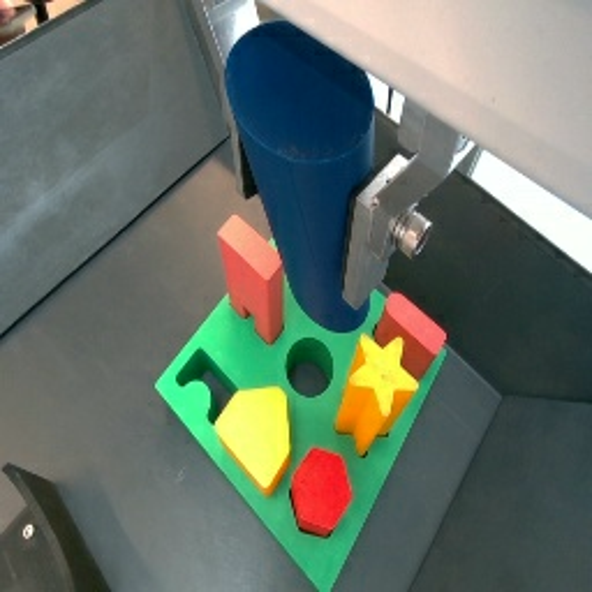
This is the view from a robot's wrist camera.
Input: Tell me how far into the scene the spot at <280, 126> sits, measured from the camera.
Output: ~113 mm
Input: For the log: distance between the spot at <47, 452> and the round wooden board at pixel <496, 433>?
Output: no round wooden board in this image
Input: Is the spot at <320, 449> more in the foreground than the green board at pixel <190, 394>? Write 1 for yes and 0 for no.
Output: 1
